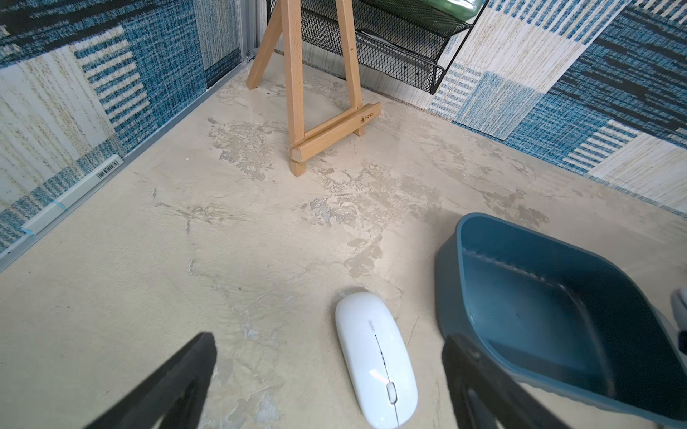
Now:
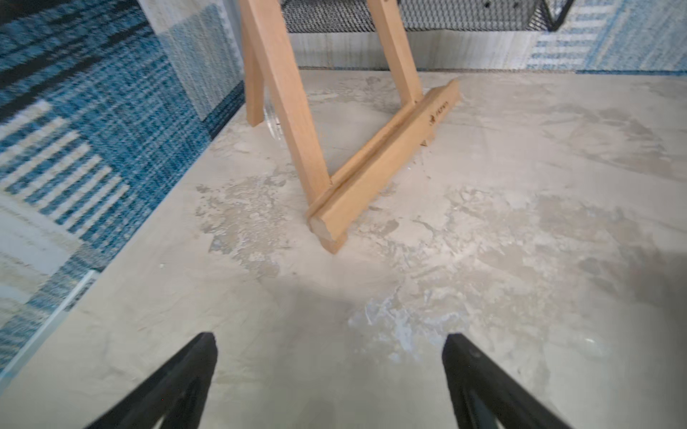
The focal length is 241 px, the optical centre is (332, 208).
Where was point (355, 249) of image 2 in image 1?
[308, 177]
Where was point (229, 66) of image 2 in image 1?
[232, 34]
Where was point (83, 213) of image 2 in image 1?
[120, 111]
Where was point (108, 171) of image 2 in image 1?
[141, 87]
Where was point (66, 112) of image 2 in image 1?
[130, 37]
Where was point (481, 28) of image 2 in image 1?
[400, 79]
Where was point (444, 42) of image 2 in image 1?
[385, 78]
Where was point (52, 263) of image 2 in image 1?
[96, 139]
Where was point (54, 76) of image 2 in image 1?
[131, 11]
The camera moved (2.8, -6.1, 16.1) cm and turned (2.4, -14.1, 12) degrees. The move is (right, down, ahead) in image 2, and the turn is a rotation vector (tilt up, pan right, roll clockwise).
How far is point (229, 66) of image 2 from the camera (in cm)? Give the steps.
Same point in image 1: (232, 34)
Lens distortion: small, but non-square pixels can throw off triangulation
Depth ≈ 40.7 cm
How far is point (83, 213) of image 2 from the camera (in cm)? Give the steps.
Same point in image 1: (120, 111)
Lens distortion: small
Corrected for the turn = (120, 111) rotated by (-2.4, 14.1, -12) degrees = (198, 170)
Parallax in x = 198 - 83 = 115 px
Pixels from centre = 198 - 332 = -134 px
Depth = (focal length * move right - pixels from centre * move ahead) / parallax = (241 * 2.8 - (-134) * 16.1) / 115 = (674.8 - (-2157.4)) / 115 = 2832.2 / 115 = 24.6 cm
